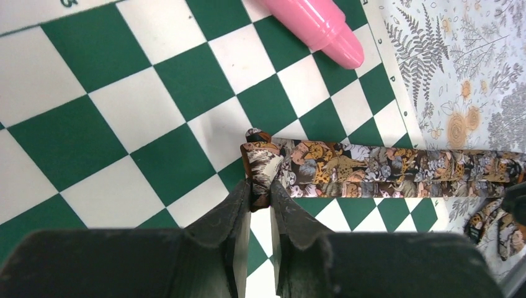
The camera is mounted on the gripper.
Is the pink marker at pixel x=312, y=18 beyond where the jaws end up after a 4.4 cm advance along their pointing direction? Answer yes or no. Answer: Yes
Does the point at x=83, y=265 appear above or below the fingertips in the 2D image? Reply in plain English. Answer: The point at x=83, y=265 appears below the fingertips in the 2D image.
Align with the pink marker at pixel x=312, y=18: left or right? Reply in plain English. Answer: Right, as far as I can tell.
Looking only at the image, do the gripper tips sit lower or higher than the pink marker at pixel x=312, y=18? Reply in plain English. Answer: In the image, the gripper tips appear lower than the pink marker at pixel x=312, y=18.
